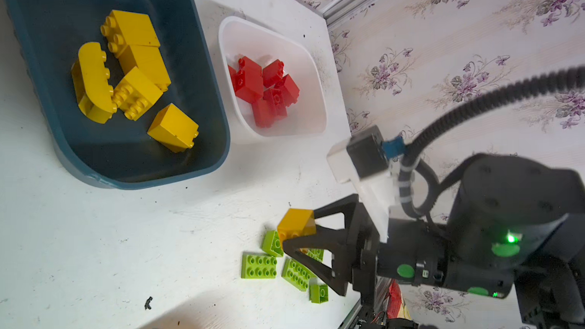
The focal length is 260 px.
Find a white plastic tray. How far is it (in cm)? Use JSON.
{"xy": [248, 40], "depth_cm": 40.5}
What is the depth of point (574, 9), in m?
0.52
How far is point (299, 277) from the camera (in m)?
0.46
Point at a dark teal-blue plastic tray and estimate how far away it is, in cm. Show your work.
Location: (59, 2)
Edge pixels: (35, 90), (204, 39)
Size in pixels = sqrt((204 - 35)^2 + (90 - 39)^2) = 177 px
True size ≈ 17.4 cm
Depth = focal length * true size / size in pixels = 260 * 17.4 / 177 = 25.6 cm
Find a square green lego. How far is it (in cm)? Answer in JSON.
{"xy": [258, 265], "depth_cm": 39.0}
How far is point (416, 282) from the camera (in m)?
0.25
